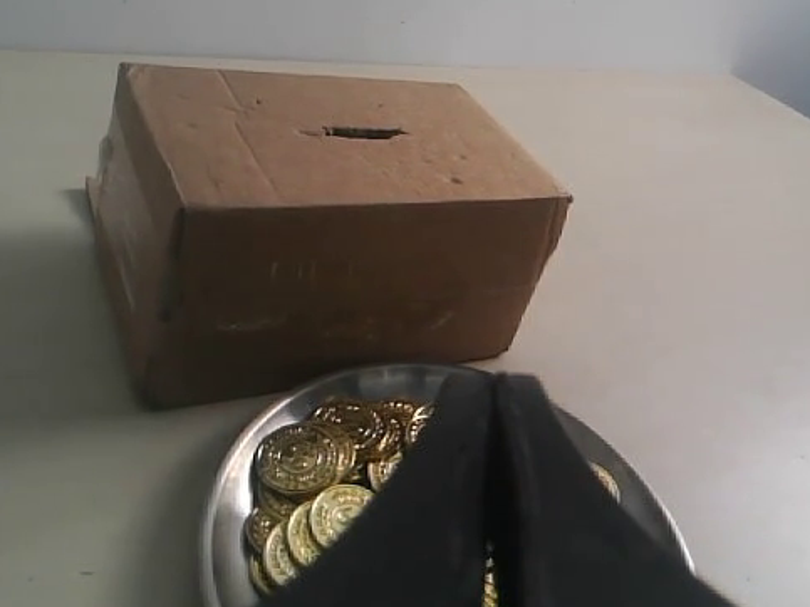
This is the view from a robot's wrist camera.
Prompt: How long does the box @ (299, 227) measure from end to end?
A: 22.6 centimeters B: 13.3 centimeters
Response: A: 22.6 centimeters

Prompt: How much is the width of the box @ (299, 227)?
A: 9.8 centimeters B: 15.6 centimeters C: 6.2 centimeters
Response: B: 15.6 centimeters

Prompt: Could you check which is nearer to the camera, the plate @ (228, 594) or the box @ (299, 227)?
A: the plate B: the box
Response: A: the plate

